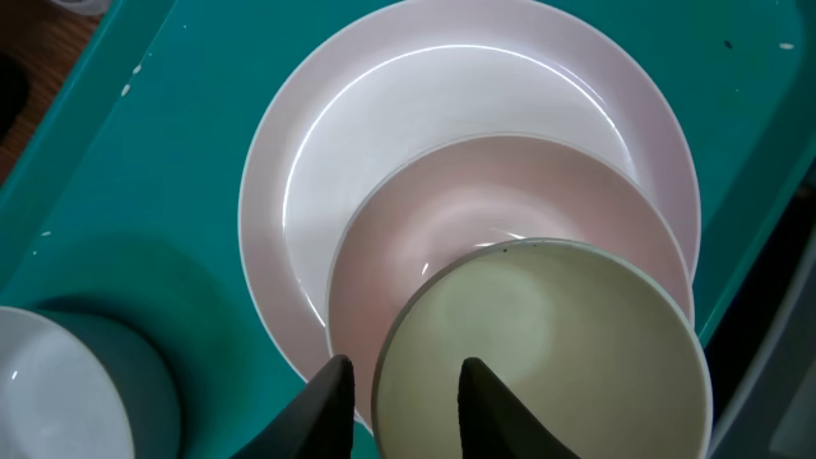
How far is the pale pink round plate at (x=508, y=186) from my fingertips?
10.1 centimeters
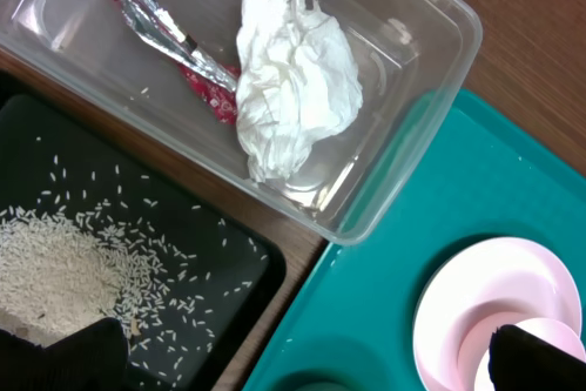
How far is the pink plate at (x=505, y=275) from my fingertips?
35.3 centimeters
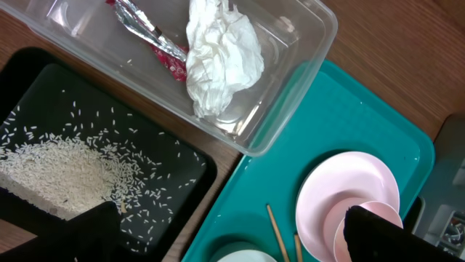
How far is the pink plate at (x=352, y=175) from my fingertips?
35.3 centimeters
